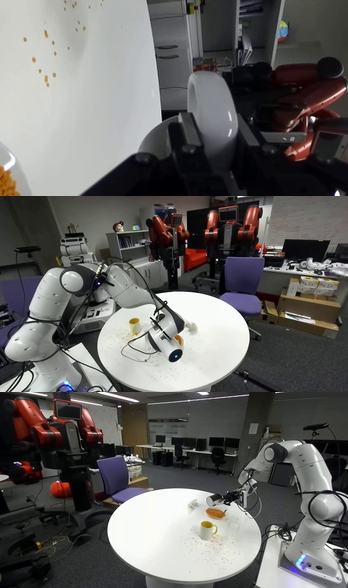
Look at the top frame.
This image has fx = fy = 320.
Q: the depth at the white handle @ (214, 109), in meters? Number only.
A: 0.150
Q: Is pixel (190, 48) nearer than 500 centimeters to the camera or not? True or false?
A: true
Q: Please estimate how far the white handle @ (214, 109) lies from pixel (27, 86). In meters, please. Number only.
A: 0.202
